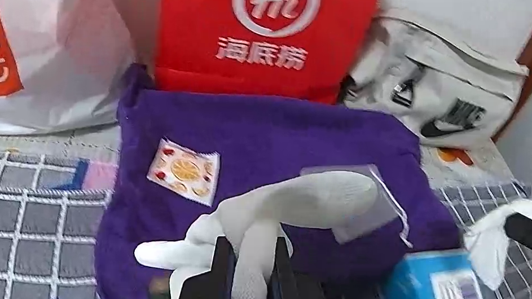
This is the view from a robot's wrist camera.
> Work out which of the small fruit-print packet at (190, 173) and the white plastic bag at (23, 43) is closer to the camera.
white plastic bag
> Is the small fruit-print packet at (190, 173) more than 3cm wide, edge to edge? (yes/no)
Yes
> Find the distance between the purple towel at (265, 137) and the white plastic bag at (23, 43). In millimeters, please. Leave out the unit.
272
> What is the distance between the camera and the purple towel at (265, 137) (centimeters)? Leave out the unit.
39.7
